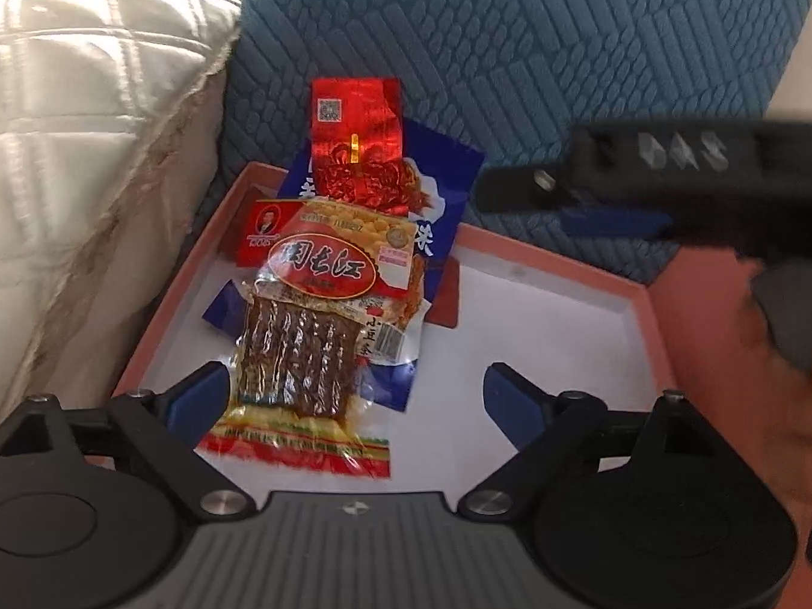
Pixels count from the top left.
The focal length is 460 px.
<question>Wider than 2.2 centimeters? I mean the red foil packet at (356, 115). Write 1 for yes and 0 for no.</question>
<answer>1</answer>
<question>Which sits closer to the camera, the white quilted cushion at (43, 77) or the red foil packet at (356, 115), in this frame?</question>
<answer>The white quilted cushion.</answer>
